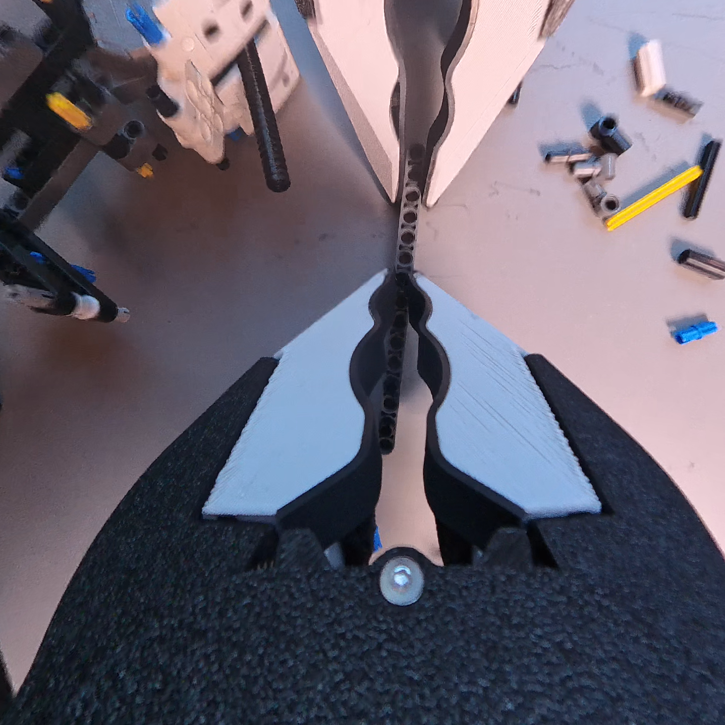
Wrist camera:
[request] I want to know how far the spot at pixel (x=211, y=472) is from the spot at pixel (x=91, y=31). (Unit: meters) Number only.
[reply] 0.142
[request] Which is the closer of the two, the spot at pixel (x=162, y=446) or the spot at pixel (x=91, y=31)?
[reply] spot at pixel (x=91, y=31)
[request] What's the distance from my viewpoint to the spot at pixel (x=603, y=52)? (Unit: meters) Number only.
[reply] 0.136
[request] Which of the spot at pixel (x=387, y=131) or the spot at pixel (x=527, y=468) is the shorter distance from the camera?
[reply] spot at pixel (x=527, y=468)
